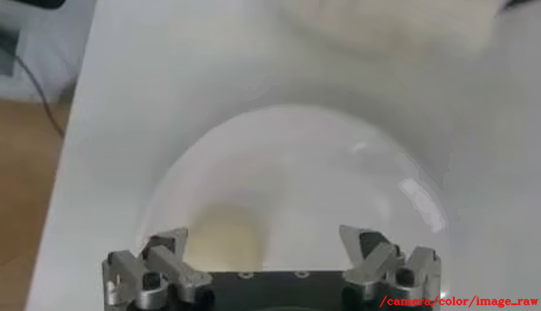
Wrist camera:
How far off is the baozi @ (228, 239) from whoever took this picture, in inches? ~15.1 inches
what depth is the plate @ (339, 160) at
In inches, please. ~15.5 inches
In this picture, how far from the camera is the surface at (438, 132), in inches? ~16.2 inches
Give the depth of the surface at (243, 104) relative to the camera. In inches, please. ~15.2 inches
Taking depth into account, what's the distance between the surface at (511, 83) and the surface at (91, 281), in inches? ~18.7 inches
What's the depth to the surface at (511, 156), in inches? ~16.6 inches
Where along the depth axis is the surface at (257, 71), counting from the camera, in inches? ~15.3 inches
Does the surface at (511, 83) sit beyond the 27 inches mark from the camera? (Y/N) N
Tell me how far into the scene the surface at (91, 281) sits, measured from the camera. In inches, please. ~14.6 inches
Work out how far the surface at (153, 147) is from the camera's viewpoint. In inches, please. ~14.8 inches
